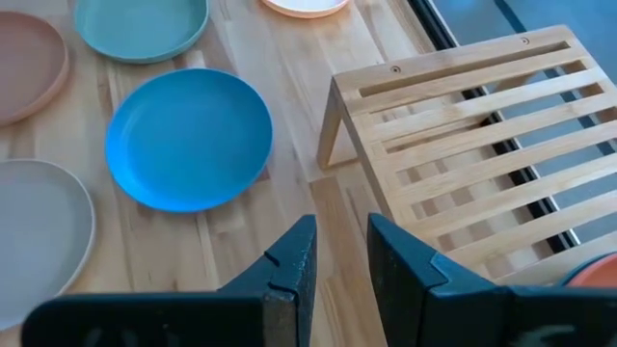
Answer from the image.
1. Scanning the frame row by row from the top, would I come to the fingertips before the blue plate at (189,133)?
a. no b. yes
a
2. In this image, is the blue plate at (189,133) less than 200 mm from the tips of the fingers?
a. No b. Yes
a
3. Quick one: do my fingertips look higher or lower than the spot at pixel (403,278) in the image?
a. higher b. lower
a
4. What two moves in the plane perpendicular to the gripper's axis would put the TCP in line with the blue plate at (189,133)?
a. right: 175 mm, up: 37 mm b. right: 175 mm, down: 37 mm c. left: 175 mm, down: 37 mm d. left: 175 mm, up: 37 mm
c
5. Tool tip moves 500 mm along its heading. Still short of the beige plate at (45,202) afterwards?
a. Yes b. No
b
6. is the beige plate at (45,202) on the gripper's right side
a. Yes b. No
b
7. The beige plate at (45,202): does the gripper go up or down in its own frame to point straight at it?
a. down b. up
a
